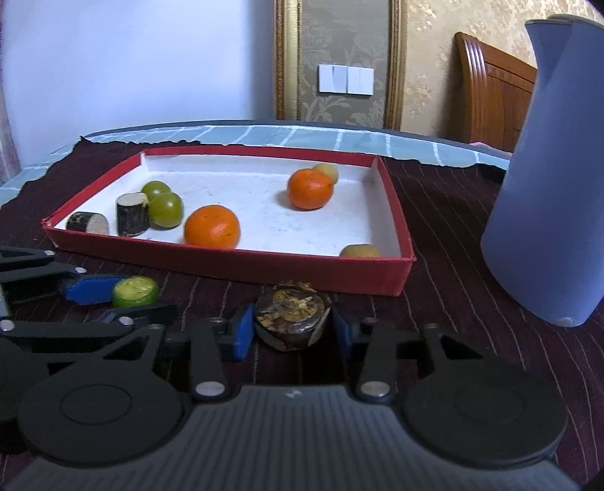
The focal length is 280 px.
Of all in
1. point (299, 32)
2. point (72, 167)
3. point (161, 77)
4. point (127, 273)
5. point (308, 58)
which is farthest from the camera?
point (161, 77)

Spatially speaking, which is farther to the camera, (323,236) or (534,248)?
(323,236)

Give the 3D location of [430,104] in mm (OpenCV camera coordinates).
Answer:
(500, -490, 851)

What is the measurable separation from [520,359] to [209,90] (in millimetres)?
1016

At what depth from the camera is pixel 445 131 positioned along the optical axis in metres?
0.91

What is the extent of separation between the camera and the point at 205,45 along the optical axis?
2.427ft

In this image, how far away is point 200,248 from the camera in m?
0.17

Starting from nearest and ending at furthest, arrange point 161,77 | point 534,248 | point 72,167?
point 534,248
point 72,167
point 161,77

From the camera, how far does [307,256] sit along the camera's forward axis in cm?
16.4

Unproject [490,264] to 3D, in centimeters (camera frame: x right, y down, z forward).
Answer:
(17.2, 2.1, 20.0)

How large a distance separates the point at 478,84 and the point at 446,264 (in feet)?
2.99

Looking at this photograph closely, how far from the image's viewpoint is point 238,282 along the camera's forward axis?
0.19 m

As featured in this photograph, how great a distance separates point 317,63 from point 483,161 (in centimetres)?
56.4

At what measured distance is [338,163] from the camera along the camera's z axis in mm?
318

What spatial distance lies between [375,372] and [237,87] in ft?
3.18

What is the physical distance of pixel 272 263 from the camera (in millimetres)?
170

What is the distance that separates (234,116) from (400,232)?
864mm

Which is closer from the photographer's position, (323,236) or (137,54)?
(323,236)

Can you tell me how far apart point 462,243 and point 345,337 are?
0.19 meters

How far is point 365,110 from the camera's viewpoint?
81.8 centimetres

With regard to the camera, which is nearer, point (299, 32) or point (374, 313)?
point (374, 313)

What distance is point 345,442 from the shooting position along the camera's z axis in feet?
0.14

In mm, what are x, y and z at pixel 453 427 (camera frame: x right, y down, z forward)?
(32, 37, 39)
